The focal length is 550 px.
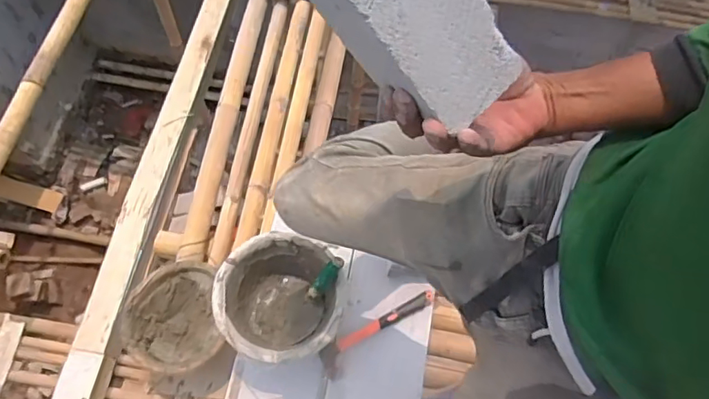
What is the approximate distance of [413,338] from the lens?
119.9 centimetres

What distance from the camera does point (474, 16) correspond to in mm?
365

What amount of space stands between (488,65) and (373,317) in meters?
0.897

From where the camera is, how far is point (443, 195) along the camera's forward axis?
63.7 centimetres

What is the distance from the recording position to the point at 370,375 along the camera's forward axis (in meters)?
1.162

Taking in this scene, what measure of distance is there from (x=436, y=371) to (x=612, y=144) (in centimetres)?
110.7

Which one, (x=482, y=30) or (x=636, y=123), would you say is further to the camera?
(x=636, y=123)

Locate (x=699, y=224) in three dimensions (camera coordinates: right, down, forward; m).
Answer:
(0.185, 0.013, 0.296)

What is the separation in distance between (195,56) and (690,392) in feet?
6.652

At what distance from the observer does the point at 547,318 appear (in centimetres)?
58.3

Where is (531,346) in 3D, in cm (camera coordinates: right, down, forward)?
(20.2, 16.7, 62.9)

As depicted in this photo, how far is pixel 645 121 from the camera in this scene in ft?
1.545

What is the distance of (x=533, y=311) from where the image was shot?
0.607 metres

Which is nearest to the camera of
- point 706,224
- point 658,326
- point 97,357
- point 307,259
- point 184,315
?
point 706,224

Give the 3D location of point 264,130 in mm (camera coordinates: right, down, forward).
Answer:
(-276, -211, 1691)

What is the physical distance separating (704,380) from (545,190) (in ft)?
0.959

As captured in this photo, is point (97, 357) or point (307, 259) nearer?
point (307, 259)

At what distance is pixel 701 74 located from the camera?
44.2 centimetres

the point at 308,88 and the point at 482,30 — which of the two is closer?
the point at 482,30

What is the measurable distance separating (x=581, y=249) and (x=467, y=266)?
18.8cm

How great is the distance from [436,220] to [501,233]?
0.075 meters

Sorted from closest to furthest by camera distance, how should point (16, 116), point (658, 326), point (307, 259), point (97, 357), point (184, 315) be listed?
point (658, 326)
point (307, 259)
point (184, 315)
point (97, 357)
point (16, 116)

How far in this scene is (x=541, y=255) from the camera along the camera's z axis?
55.9 centimetres
